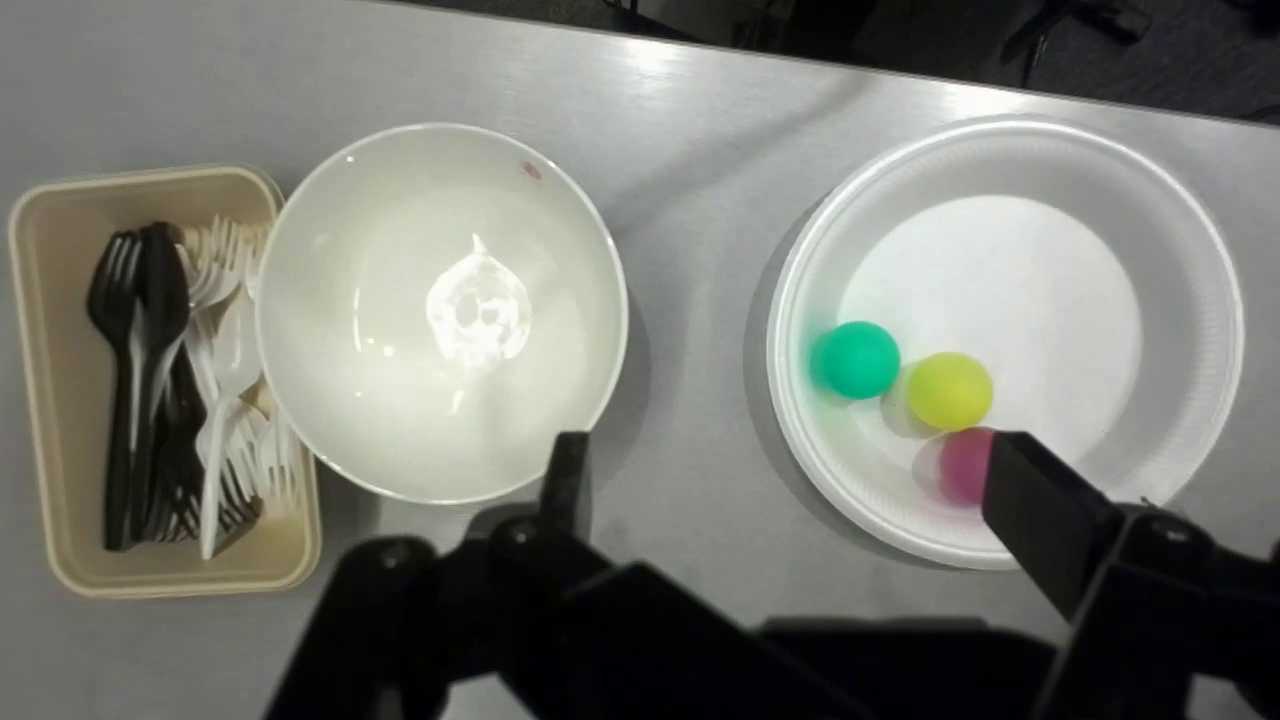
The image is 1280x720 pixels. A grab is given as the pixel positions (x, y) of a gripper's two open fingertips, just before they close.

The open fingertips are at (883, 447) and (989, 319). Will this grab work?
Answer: Yes

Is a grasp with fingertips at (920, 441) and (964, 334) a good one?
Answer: Yes

